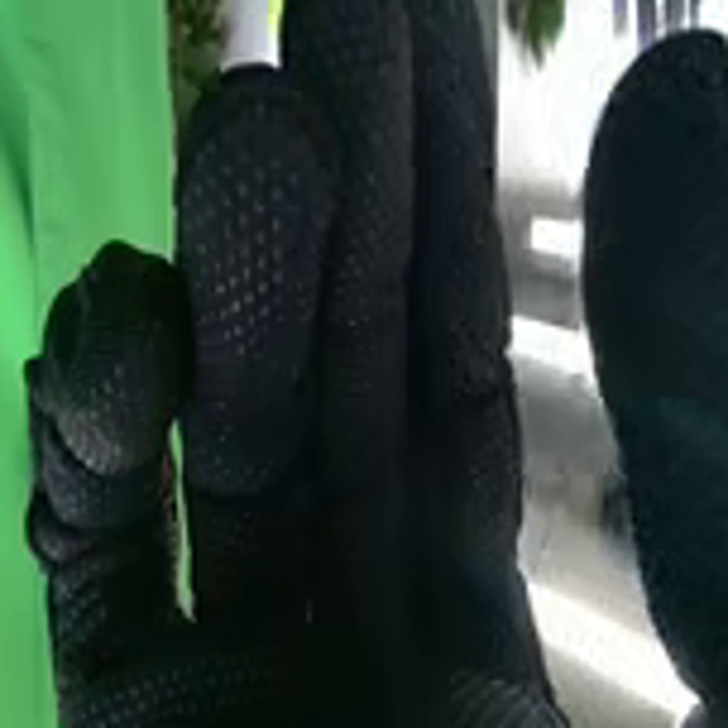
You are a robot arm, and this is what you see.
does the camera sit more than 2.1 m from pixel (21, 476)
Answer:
no
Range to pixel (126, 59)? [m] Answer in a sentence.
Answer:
Pixel (126, 59) sits about 1.211 m away.
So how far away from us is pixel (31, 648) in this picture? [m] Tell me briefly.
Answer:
Looks like 1.231 m.
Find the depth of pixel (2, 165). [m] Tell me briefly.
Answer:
1.037 m or so.
